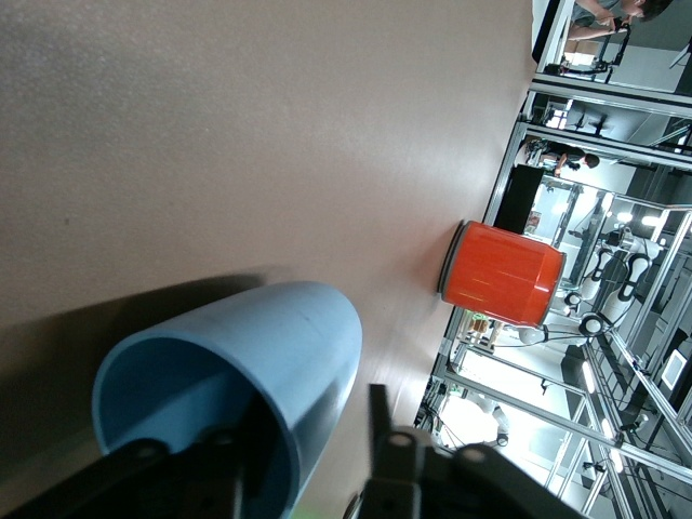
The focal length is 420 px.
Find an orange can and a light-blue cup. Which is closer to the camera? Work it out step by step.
Orange can: at (501, 275), depth ≈ 77.2 cm
Light-blue cup: at (282, 343), depth ≈ 13.9 cm
Depths: 13.9 < 77.2
Closer: light-blue cup
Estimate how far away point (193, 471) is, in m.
0.11
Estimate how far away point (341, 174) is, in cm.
26.7
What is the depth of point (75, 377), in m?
0.13
